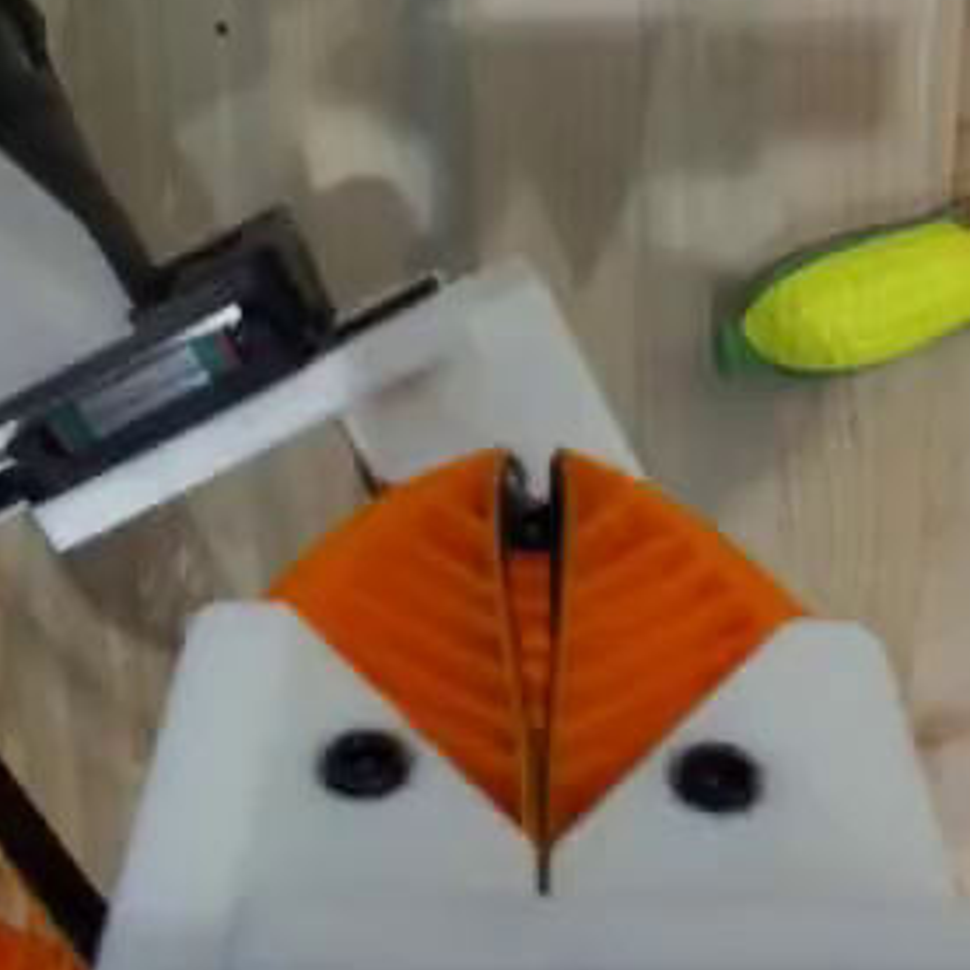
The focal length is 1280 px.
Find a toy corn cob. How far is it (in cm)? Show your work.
Location: (894, 285)
Opposite edges: (855, 232), (886, 357)
Span in pixels = sqrt((886 - 855)^2 + (357 - 232)^2) = 129 px
Actual span: about 3.7 cm
Depth = focal length * actual span / span in pixels = 1280 * 3.7 / 129 = 36.7 cm
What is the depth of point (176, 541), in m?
0.40
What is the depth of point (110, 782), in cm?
42.3
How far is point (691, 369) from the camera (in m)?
0.39
